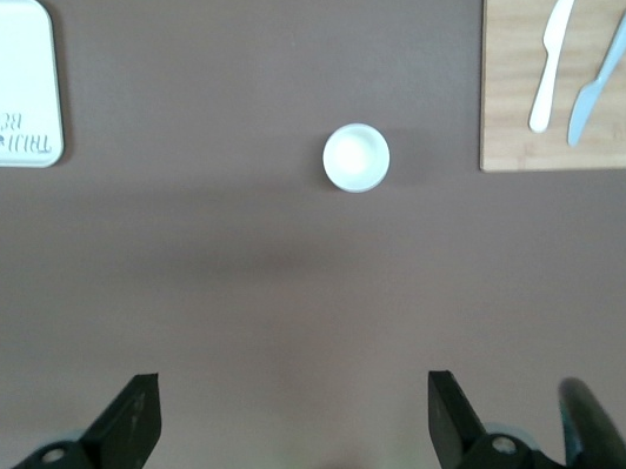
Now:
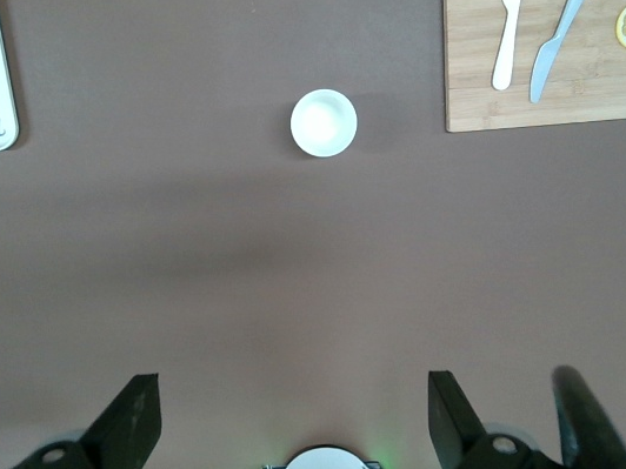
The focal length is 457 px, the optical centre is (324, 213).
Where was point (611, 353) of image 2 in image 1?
out of view
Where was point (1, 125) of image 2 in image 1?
[48, 142]
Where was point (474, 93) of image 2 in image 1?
[510, 133]
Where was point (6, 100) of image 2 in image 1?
[54, 119]
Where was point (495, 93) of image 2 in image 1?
[532, 134]
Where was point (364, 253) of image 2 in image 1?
[389, 286]
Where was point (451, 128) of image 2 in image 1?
[484, 166]
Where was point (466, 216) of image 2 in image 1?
[496, 256]
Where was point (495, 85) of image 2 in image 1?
[532, 126]
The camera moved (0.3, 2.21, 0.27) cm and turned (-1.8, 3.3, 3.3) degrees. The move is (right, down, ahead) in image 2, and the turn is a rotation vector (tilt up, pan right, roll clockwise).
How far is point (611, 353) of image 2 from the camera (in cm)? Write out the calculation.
Same point in image 1: out of view, so can't triangulate
Depth by eye ≈ 68.8 cm
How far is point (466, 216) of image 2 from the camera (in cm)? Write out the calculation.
Same point in image 1: (496, 256)
Lens distortion: small
Without the rotation = (496, 256) rotated by (1.8, -3.3, -3.3) degrees = (468, 232)
Parallax in y = 232 − 216 = 16 px
Pixels from centre = 232 − 213 = 19 px
Depth = (focal length × move down − pixels from centre × move ahead) / parallax = (457 × 2.21 − 19 × 0.27) / 16 = (1009.97 − 5.13) / 16 = 1004.84 / 16 = 62.8 cm
